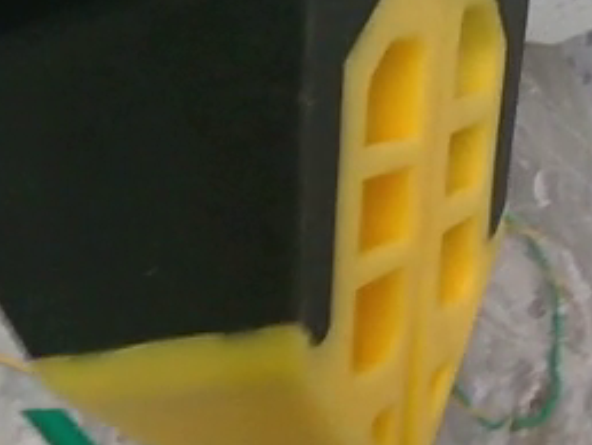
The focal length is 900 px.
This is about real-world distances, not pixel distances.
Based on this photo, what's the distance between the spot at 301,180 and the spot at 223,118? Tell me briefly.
Roughly 9 millimetres.

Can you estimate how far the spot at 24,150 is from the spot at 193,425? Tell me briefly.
Roughly 32 millimetres in a straight line.

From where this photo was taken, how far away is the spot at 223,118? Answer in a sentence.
The spot at 223,118 sits about 76 millimetres away.

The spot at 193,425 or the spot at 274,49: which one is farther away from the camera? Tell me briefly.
the spot at 193,425

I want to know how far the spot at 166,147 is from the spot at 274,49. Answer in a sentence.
It's about 15 millimetres.

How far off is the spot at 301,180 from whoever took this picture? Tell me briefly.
Somewhere near 74 millimetres.

